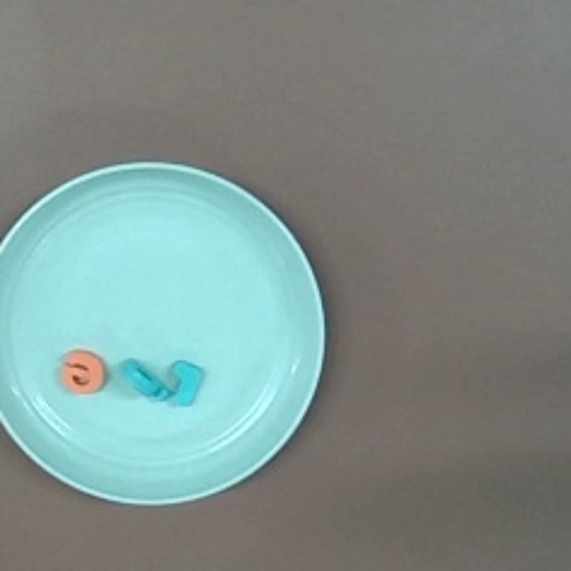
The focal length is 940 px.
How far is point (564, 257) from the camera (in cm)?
54.4
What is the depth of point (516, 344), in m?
0.553
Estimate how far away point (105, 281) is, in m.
0.548
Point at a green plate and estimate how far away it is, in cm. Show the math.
Location: (153, 264)
Edge pixels: (150, 163), (150, 504)
Span in pixels = 504 − 163 = 341 px
Real span ≈ 19.9 cm
Distance from the camera = focal length × real span / span in pixels = 940 × 19.9 / 341 = 54.9 cm
